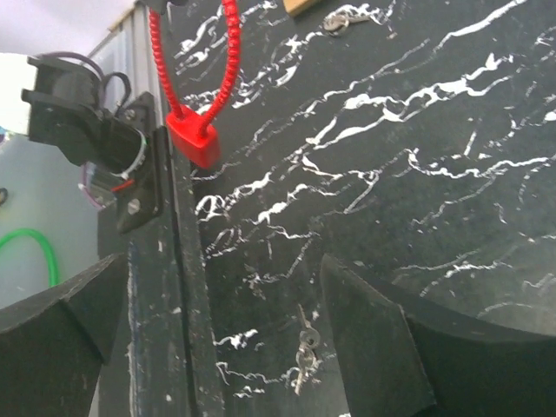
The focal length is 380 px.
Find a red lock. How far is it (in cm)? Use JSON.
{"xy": [196, 142], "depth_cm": 22.6}
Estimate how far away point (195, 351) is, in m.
0.338
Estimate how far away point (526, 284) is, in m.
0.211
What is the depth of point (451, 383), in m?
0.064
